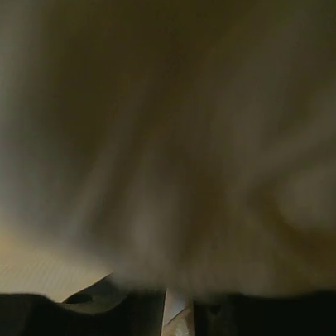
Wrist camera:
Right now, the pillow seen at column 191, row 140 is 6.3 cm from the gripper tips.
